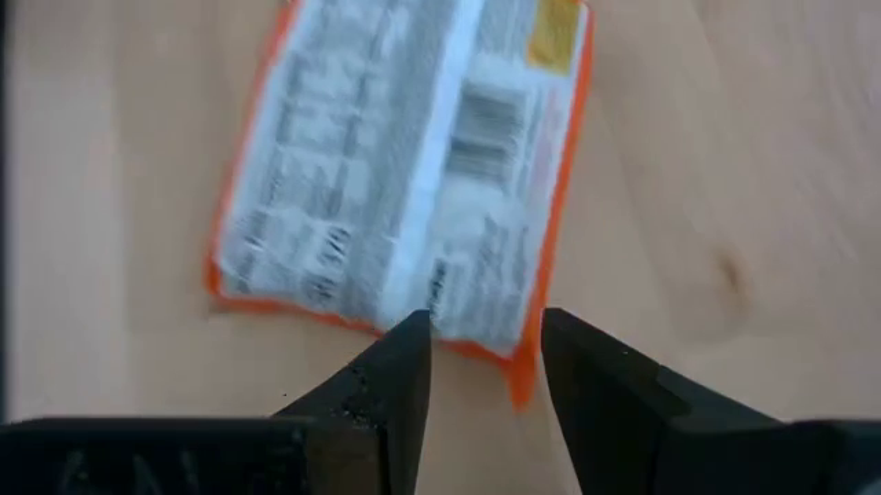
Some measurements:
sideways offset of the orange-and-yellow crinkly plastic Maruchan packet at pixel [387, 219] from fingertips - 0.027m to the left
